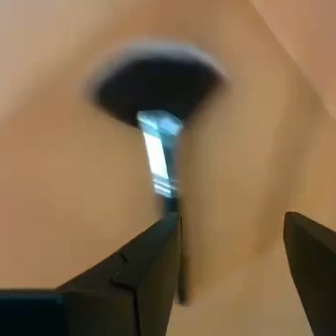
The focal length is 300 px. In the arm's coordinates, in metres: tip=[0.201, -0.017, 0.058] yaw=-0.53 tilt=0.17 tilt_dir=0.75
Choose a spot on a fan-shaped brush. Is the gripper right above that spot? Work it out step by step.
Fan-shaped brush: at (155, 89)
Going straight down, the gripper lands at: (218, 180)
Offset right in the picture ≈ -0.036 m
Offset up in the picture ≈ 0.053 m
Picture right, in the arm's axes = (cos(yaw), sin(yaw)) = (cos(-0.53), sin(-0.53)) = (0.863, -0.506)
Picture up, in the arm's axes = (-sin(yaw), cos(yaw)) = (0.506, 0.863)
Move = offset right * picture right + offset up * picture up = -0.036 * (0.863, -0.506) + 0.053 * (0.506, 0.863) = (-0.004, 0.064) m
Goal = tip + move = (0.201, -0.017) + (-0.004, 0.064) = (0.197, 0.047) m
Length of the move = sqrt((-0.004)^2 + 0.064^2) = 0.064 m
Lined up (within 0.02 m)? 0.064 >= 0.02, so no
